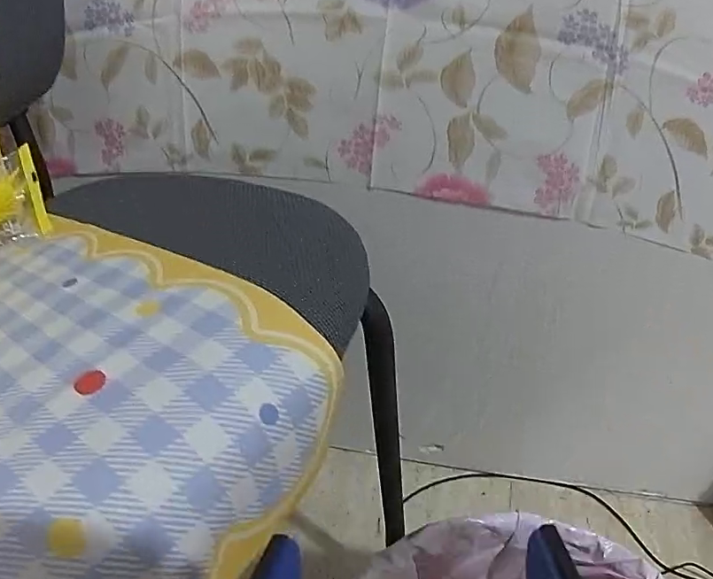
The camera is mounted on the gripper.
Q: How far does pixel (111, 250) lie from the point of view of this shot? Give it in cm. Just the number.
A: 32.4
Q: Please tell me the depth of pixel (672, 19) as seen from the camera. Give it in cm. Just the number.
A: 41.0
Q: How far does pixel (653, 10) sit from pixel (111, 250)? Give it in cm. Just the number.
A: 49.2
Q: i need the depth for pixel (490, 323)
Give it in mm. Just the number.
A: 625
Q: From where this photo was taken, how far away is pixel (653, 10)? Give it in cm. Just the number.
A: 41.1
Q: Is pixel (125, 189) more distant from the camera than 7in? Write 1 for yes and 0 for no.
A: 1
